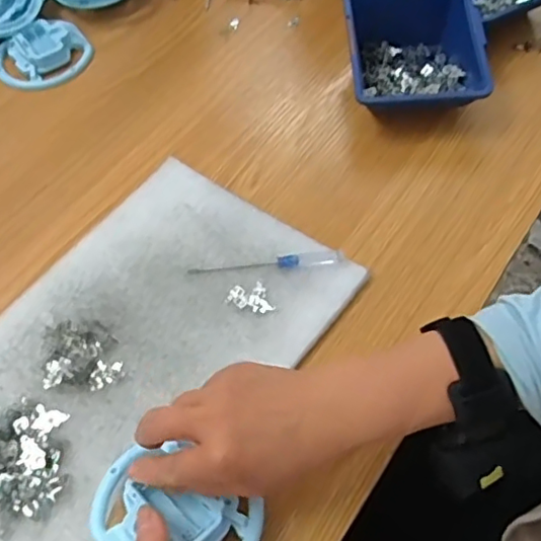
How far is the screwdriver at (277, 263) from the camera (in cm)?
48.7
